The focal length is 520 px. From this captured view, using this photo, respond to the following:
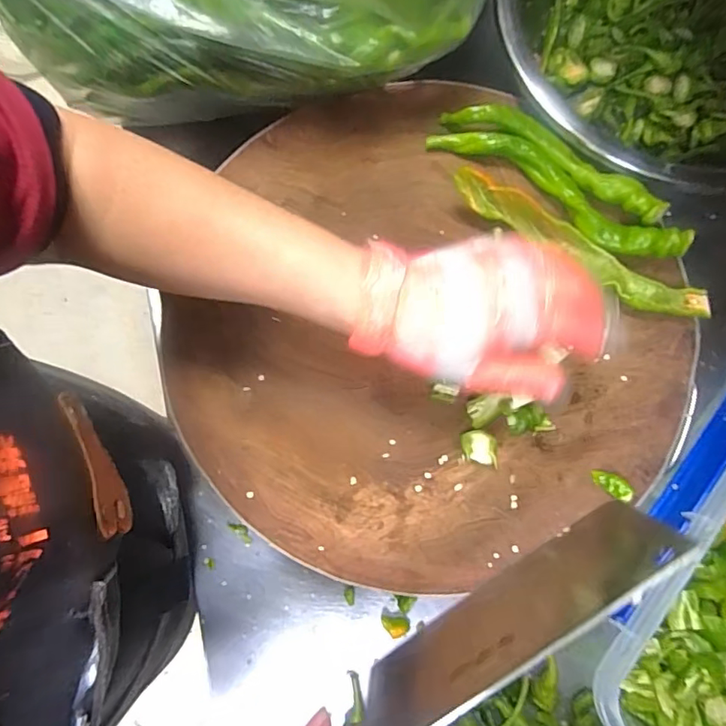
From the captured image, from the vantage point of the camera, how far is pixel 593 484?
38.8 centimetres

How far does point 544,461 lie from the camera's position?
1.289 feet

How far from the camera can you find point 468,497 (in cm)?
38.8

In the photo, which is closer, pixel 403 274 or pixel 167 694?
pixel 403 274

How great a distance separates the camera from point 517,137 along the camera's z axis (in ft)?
1.420

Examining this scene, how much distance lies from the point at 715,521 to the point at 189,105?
1.721 feet

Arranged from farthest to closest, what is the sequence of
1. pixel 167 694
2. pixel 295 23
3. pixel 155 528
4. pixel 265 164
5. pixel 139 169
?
1. pixel 167 694
2. pixel 265 164
3. pixel 155 528
4. pixel 295 23
5. pixel 139 169

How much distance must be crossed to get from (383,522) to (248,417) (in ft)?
0.423

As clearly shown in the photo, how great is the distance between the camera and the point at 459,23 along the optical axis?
399 millimetres

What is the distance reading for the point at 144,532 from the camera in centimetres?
39.5

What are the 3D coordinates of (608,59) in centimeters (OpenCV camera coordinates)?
(25.0, -30.9, 53.2)

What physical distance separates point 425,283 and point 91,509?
0.204 m

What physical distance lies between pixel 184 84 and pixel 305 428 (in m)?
0.303

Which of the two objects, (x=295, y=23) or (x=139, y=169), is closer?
(x=139, y=169)

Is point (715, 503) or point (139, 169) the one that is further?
point (715, 503)

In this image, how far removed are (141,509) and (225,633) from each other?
145mm

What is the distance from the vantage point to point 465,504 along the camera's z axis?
387 millimetres

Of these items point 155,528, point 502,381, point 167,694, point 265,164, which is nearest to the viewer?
point 502,381

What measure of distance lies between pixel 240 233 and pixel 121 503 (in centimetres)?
15.7

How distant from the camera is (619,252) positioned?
0.408 meters

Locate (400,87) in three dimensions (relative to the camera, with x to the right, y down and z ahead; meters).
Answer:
(0.033, -0.244, 0.462)

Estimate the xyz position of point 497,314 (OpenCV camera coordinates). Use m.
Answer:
(0.075, -0.027, 0.293)

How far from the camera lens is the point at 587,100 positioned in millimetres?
534
